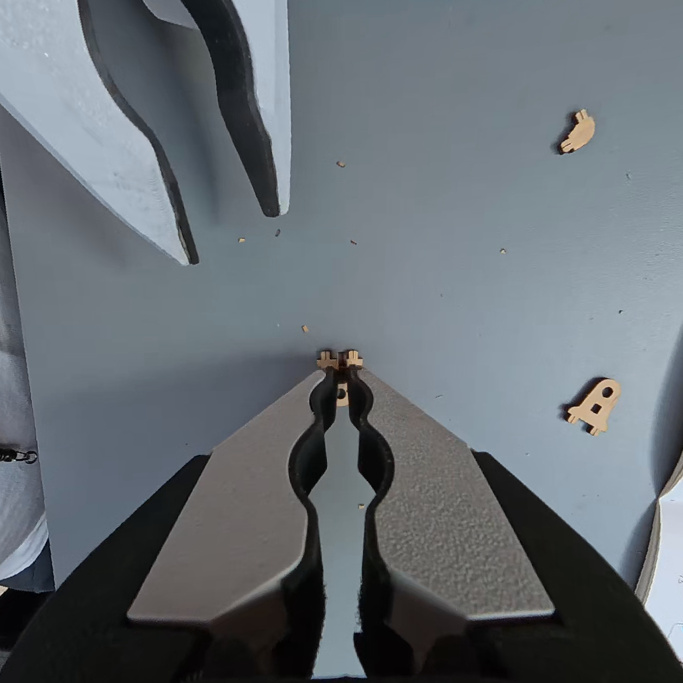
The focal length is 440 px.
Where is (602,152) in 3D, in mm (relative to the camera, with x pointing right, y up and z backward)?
(85, 58, -152)

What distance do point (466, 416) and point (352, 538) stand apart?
0.067 metres

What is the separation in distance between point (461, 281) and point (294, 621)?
0.402ft

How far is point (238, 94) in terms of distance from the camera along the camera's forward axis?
0.350 ft

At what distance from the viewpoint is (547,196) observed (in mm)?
154

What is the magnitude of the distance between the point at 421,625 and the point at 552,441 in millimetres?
119

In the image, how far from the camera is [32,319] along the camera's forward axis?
0.540 feet

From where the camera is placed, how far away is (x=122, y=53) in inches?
6.15

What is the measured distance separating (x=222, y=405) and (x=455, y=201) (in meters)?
0.110

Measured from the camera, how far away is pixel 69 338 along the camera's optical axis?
0.165 m

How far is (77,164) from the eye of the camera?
0.092 meters

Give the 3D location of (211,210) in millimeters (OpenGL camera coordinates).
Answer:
(-44, 42, -159)

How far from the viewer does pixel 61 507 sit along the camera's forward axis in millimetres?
170

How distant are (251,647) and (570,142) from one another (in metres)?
0.164

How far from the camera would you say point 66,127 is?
0.088 metres

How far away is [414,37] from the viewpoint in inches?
5.99

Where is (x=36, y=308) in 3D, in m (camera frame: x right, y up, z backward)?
(-0.110, 0.009, -0.164)
